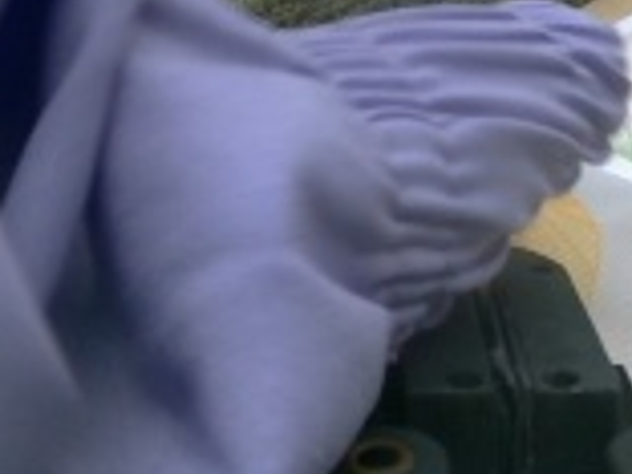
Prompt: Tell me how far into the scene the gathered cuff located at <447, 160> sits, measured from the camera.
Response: Around 8.7 cm.

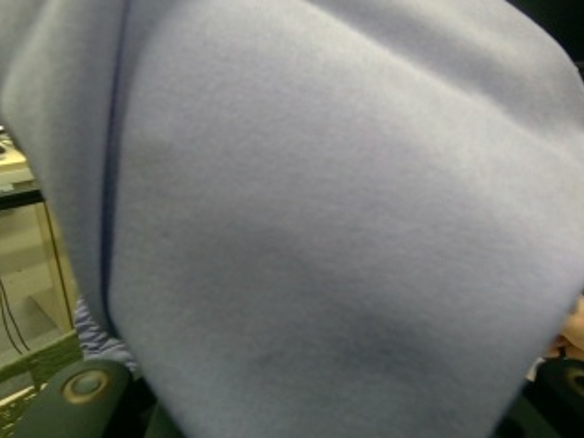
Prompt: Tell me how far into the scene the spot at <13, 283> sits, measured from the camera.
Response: Around 126.3 cm.

